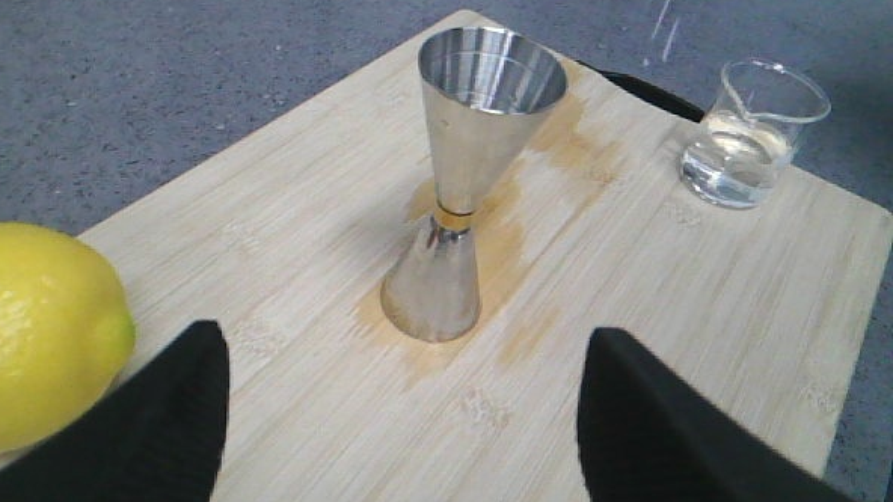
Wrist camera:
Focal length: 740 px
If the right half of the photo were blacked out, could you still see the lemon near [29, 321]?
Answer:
yes
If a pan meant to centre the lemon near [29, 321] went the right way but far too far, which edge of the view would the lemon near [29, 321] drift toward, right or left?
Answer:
right
